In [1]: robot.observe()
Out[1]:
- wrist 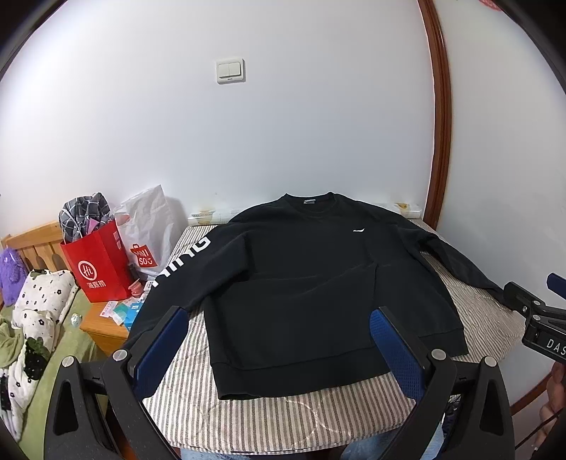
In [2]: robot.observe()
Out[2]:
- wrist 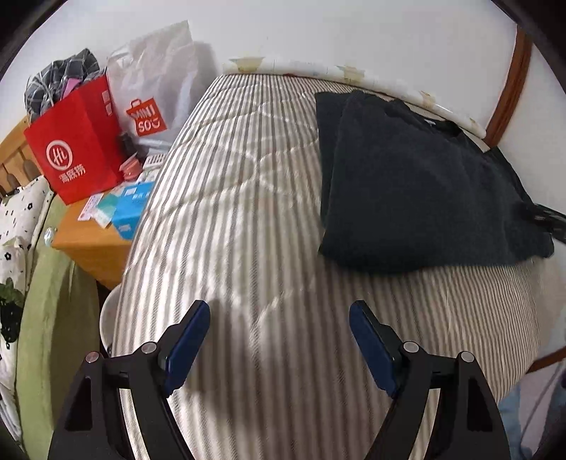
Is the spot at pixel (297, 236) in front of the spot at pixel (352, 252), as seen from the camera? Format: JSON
{"answer": false}
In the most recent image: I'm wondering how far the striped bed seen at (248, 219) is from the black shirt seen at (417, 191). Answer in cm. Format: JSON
{"answer_cm": 15.0}
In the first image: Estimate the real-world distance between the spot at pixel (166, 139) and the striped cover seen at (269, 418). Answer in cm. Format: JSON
{"answer_cm": 79.0}
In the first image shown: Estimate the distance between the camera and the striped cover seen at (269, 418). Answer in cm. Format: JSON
{"answer_cm": 22.1}
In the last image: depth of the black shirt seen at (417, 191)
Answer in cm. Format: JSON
{"answer_cm": 16.1}
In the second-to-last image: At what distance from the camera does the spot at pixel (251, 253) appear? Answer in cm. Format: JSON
{"answer_cm": 53.3}
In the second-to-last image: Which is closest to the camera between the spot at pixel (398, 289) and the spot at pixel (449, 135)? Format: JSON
{"answer": "spot at pixel (398, 289)"}
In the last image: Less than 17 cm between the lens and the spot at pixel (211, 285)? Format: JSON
{"answer": true}
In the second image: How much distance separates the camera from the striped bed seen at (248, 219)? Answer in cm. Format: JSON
{"answer_cm": 16.5}
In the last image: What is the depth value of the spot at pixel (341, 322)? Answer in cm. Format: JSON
{"answer_cm": 12.8}
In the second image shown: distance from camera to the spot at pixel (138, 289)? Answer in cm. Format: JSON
{"answer_cm": 12.8}
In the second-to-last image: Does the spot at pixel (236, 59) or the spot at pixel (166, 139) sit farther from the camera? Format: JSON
{"answer": "spot at pixel (166, 139)"}
